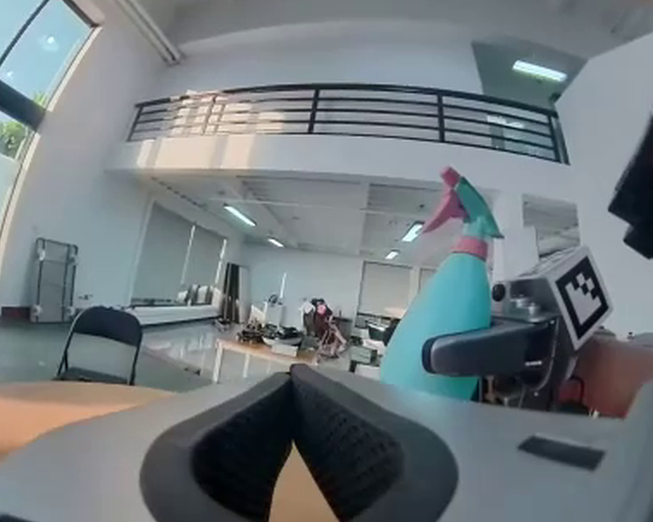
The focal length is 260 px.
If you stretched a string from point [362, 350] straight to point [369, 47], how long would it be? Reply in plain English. The distance of point [362, 350] from point [369, 47] is about 12 feet.
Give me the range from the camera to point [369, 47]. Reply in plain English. Point [369, 47] has a depth from the camera of 9 feet.
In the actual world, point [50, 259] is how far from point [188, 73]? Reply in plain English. The distance of point [50, 259] from point [188, 73] is about 11 feet.
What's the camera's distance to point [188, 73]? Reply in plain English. The camera's distance to point [188, 73] comes out to 11 feet.
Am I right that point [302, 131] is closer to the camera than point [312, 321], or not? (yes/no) yes
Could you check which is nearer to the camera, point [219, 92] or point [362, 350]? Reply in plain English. The nearer to the camera, of point [219, 92] and point [362, 350], is point [362, 350].
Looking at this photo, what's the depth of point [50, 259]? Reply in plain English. The estimated depth of point [50, 259] from the camera is 7 feet.
